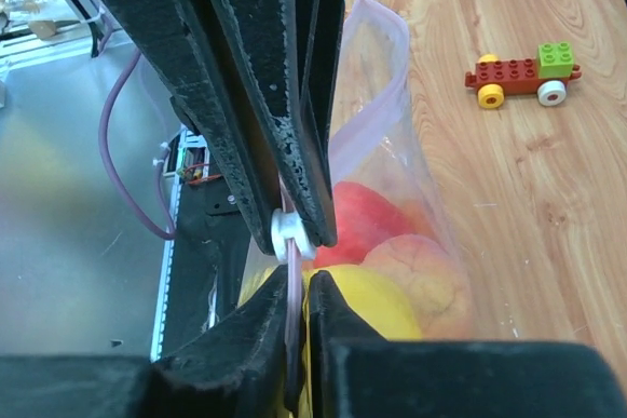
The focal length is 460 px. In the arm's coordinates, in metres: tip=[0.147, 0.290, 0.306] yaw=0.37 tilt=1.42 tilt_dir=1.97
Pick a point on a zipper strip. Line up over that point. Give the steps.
Zipper strip: pixel (292, 272)
Going straight down, the gripper lands at: (302, 278)
Gap right in the picture ≈ 0.003 m
Gap up in the picture ≈ -0.011 m
Picture right, in the arm's axes = (cos(yaw), sin(yaw)) = (cos(0.37), sin(0.37)) = (0.932, 0.362)
Picture up, in the arm's axes = (-sin(yaw), cos(yaw)) = (-0.362, 0.932)
Move = gap right × picture right + gap up × picture up = 0.003 × (0.932, 0.362) + (-0.011) × (-0.362, 0.932) = (0.007, -0.009) m
New position = tip + move = (0.147, 0.290) + (0.007, -0.009) = (0.154, 0.281) m
Distance to move = √(0.007² + (-0.009)²) = 0.011 m
Lined up already (within 0.02 m)? 0.011 < 0.02, so yes
